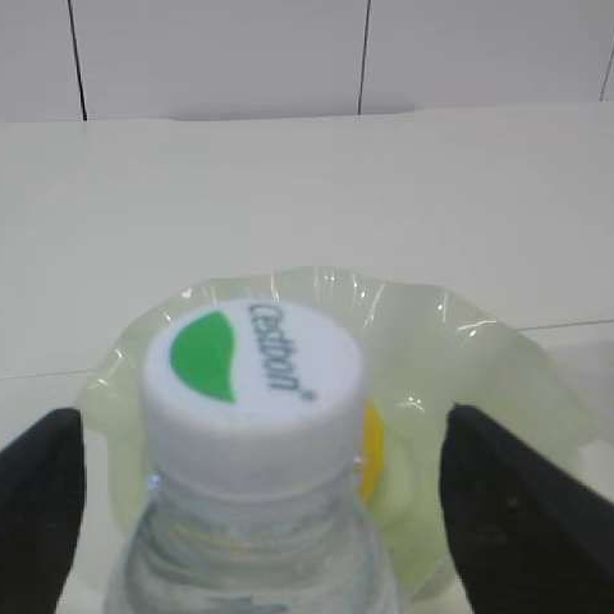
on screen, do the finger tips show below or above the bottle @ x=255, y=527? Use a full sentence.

In the shot, the finger tips are above the bottle @ x=255, y=527.

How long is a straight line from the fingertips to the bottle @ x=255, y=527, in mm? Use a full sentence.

Distance from the claw tips to the bottle @ x=255, y=527 is estimated at 39 millimetres.

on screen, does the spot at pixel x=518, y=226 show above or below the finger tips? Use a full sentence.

The spot at pixel x=518, y=226 appears above the finger tips in the image.

